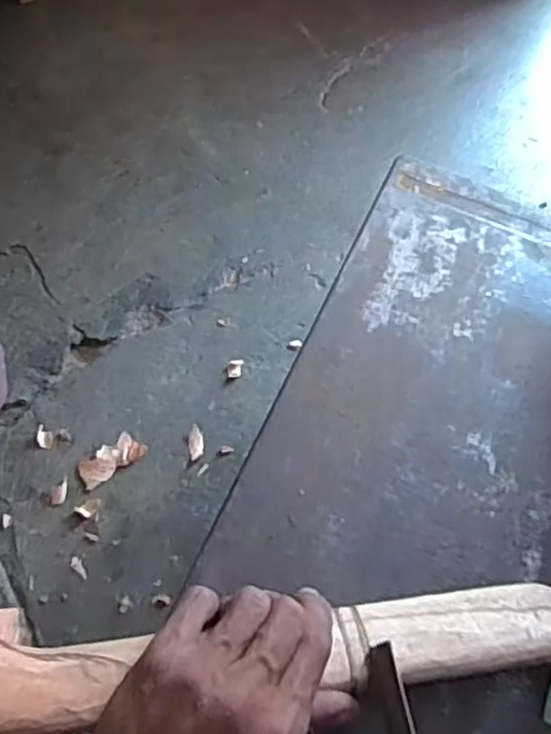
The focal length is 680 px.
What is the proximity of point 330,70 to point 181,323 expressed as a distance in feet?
1.467

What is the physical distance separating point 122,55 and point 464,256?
65.0 cm

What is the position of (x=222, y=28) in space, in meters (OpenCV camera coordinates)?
(-0.080, -0.514, 0.962)

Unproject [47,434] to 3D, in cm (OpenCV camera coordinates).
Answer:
(-23.2, 6.4, 69.5)

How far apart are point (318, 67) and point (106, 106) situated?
0.307m

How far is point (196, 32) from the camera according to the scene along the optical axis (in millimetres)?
952

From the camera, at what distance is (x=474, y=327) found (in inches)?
19.85

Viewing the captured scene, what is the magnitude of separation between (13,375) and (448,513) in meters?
0.480

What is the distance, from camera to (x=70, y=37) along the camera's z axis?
0.935m

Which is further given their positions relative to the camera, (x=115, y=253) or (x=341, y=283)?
(x=115, y=253)

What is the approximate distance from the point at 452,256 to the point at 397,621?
0.866 ft

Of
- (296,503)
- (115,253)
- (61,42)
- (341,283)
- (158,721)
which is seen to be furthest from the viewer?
(61,42)

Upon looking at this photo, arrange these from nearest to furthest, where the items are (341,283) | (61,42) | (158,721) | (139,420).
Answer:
(158,721), (341,283), (139,420), (61,42)

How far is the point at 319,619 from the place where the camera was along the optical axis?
390 mm

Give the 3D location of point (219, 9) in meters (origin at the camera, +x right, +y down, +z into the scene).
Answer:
(-0.087, -0.556, 0.979)

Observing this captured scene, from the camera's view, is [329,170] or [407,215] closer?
[407,215]

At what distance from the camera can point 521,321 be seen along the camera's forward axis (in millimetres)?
508

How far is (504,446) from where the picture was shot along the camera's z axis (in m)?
0.474

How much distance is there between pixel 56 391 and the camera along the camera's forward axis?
2.362 ft

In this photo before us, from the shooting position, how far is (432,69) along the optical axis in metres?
0.930

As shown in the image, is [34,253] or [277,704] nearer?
[277,704]

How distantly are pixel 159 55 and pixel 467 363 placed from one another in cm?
69.1

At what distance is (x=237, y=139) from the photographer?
0.856 metres
